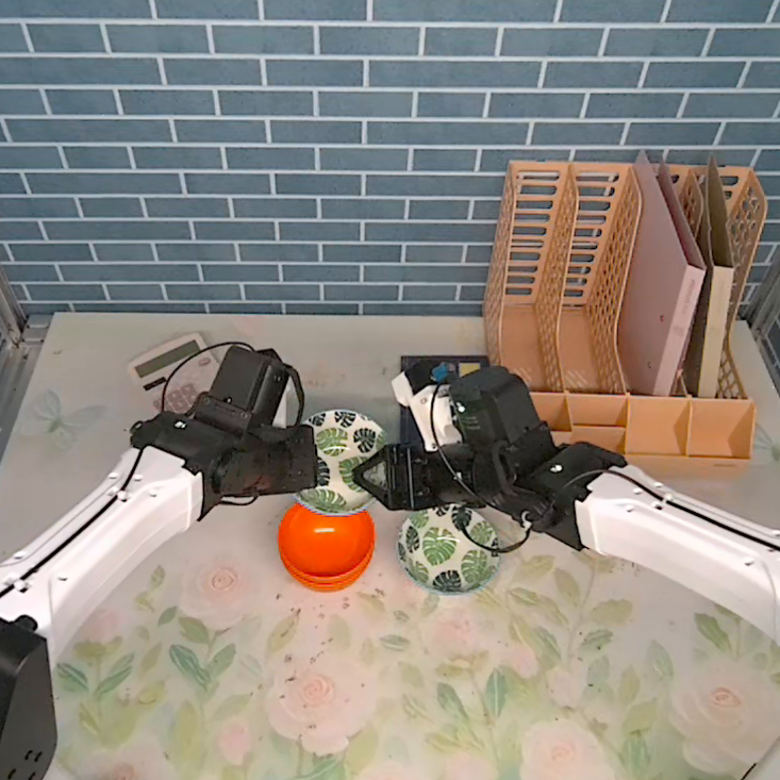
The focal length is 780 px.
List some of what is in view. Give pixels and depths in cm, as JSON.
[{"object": "pink folder", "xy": [660, 326], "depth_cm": 97.5}, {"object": "tan folder", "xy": [715, 331], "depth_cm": 94.8}]
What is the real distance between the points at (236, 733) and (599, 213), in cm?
82.8
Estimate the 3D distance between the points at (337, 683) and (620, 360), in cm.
64.0
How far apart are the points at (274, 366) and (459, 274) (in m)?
0.59
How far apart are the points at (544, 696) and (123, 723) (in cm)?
46.1
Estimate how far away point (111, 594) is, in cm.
53.3
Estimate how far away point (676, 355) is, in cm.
96.9
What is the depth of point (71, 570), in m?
0.49
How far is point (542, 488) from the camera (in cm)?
63.5
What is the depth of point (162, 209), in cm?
111.2
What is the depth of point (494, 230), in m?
1.14
